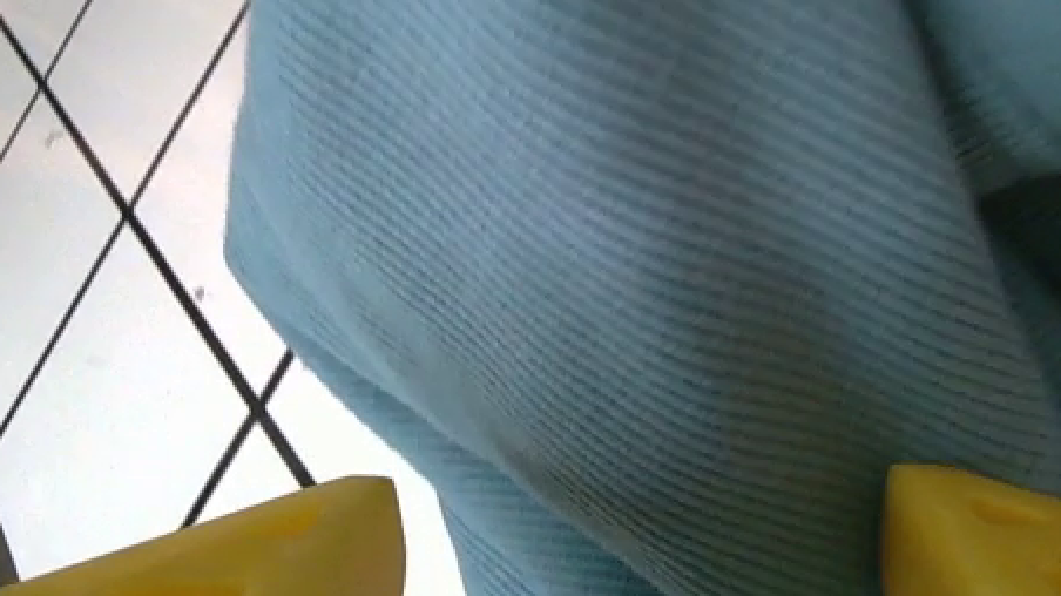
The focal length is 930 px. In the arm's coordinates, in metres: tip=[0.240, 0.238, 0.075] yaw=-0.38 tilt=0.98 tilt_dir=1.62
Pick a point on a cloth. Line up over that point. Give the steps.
Cloth: pixel (641, 123)
Spot straight below the gripper: (637, 521)
Offset right in the image ≈ 0.014 m
Offset up in the image ≈ 0.032 m
Image right, in the arm's axes = (cos(yaw), sin(yaw)) = (cos(-0.38), sin(-0.38)) = (0.929, -0.371)
Image up, in the arm's axes = (-sin(yaw), cos(yaw)) = (0.371, 0.929)
Move = offset right · image right + offset up · image up = 0.014 · (0.929, -0.371) + 0.032 · (0.371, 0.929) = (0.025, 0.025) m
New position = tip + move = (0.240, 0.238) + (0.025, 0.025) = (0.265, 0.263) m
Length of the move = √(0.025² + 0.025²) = 0.035 m
Lined up before the move (within 0.02 m)? 0.035 ≥ 0.02, so no
